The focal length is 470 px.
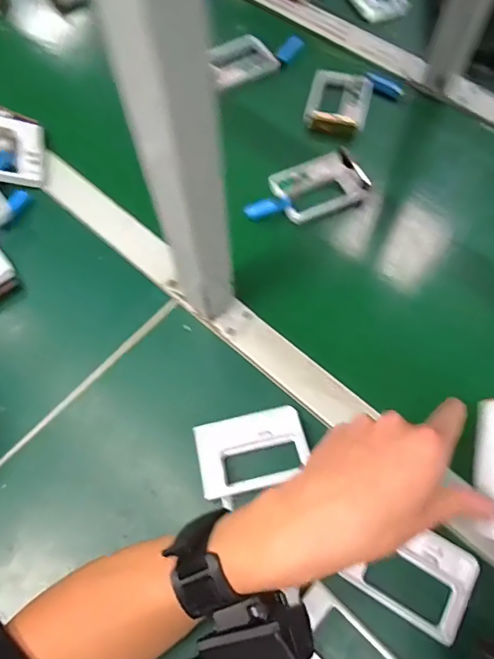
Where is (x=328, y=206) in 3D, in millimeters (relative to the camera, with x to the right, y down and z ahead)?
(94, -143, 537)

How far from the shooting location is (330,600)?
0.362 metres

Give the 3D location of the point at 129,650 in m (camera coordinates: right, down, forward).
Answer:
(-0.078, 0.213, 0.308)

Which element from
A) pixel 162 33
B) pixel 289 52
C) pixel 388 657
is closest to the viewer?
pixel 162 33

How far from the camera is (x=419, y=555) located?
38.7 cm

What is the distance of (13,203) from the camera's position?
0.534 metres

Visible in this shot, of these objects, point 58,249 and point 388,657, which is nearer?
point 388,657

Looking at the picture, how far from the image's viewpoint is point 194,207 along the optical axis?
32.5 centimetres

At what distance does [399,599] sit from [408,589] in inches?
0.43

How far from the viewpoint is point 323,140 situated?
0.603 m

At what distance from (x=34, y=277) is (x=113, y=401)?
16.7 cm

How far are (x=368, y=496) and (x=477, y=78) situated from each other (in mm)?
637

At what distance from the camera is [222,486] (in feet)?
1.282

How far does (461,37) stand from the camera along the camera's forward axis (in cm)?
56.9

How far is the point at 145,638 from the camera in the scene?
1.017 feet

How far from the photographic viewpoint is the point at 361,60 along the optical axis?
66.6 centimetres

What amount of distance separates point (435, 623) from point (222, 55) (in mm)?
689

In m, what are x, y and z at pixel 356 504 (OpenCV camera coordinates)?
(0.059, 0.094, 0.251)

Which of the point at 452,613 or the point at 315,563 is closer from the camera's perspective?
the point at 315,563

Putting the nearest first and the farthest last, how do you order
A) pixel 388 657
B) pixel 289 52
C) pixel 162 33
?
pixel 162 33 → pixel 388 657 → pixel 289 52

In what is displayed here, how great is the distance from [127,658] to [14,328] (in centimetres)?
32.5

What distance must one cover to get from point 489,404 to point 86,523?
359mm

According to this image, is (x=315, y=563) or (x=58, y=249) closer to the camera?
(x=315, y=563)
